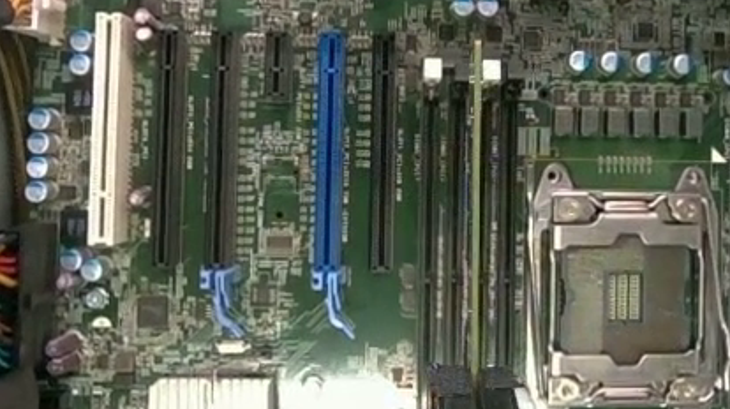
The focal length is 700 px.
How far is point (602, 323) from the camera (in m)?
0.271
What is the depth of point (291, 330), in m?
0.268
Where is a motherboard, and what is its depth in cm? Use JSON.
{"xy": [337, 164], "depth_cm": 26.8}
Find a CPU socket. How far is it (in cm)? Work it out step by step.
Location: (626, 325)
Edges: (629, 193), (629, 406)
Size in pixels = 406 - 193 = 213 px
Actual size ≈ 8.3 cm
Distance = focal length * actual size / size in pixels = 700 * 8.3 / 213 = 27.3 cm
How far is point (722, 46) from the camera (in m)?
0.280
